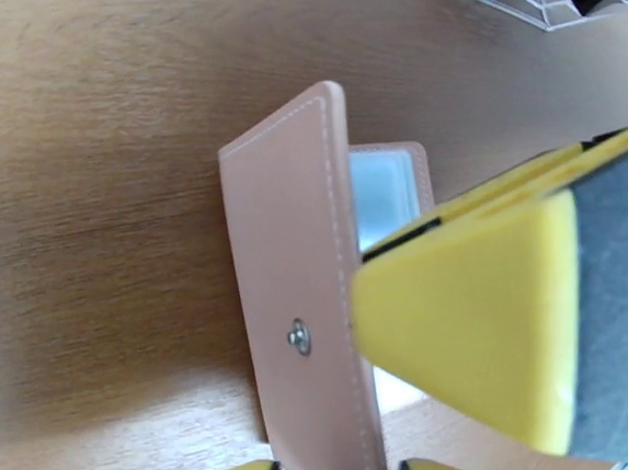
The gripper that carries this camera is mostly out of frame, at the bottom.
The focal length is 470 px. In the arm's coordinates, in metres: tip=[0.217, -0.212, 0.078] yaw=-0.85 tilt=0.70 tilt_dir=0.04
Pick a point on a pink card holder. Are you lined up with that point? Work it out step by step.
Pink card holder: at (292, 199)
Where the gripper would land, going straight down: (358, 469)
Gap right in the picture: about -0.011 m
Gap up in the picture: about 0.057 m
Picture right, in the arm's axes = (cos(yaw), sin(yaw)) = (cos(-0.85), sin(-0.85)) = (0.660, -0.751)
Picture up, in the arm's axes = (-sin(yaw), cos(yaw)) = (0.751, 0.660)
Move = gap right * picture right + gap up * picture up = -0.011 * (0.660, -0.751) + 0.057 * (0.751, 0.660) = (0.036, 0.046) m
New position = tip + move = (0.217, -0.212) + (0.036, 0.046) = (0.253, -0.166) m
Length of the move = sqrt(0.036^2 + 0.046^2) = 0.058 m
Lined up (within 0.02 m)? 0.058 >= 0.02, so no
